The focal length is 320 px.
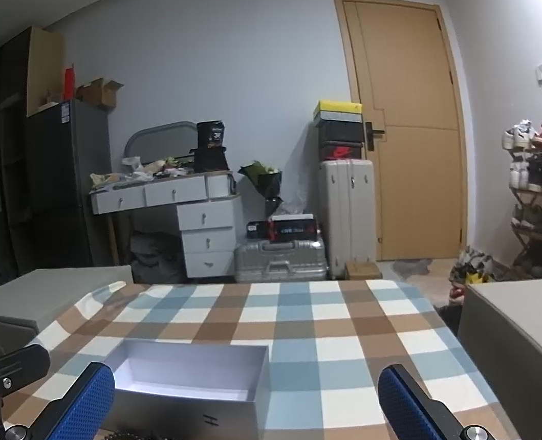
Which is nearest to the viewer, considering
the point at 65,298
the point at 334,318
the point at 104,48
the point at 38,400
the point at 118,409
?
the point at 118,409

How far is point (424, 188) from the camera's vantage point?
2.180m

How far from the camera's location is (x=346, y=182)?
5.633ft

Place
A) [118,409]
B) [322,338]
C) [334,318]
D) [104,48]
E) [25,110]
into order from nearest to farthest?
[118,409] < [322,338] < [334,318] < [25,110] < [104,48]

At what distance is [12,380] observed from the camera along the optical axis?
9.5 cm

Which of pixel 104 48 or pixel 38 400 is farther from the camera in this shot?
pixel 104 48

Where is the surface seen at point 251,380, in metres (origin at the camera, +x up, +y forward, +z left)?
(-0.180, 0.323, 0.020)

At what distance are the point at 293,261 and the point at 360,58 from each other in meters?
1.613

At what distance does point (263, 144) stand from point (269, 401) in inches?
80.62

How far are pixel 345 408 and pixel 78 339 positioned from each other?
1.512 feet

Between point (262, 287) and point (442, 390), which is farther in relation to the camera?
point (262, 287)

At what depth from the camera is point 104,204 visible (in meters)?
1.875

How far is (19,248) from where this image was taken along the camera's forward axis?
201.6 cm

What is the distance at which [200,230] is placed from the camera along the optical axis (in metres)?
1.865

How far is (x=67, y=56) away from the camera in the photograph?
7.104ft

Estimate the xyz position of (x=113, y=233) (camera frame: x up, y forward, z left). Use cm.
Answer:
(-6.3, 205.3, 111.2)

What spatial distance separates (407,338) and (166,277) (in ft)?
6.084

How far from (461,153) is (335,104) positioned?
3.769ft

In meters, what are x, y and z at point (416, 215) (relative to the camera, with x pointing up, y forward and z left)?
(0.066, 2.216, -1.096)

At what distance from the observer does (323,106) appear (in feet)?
5.816

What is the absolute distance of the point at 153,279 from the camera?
2.012 meters

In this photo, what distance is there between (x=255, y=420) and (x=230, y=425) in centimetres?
2.5

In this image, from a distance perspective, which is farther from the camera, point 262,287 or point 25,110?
point 25,110
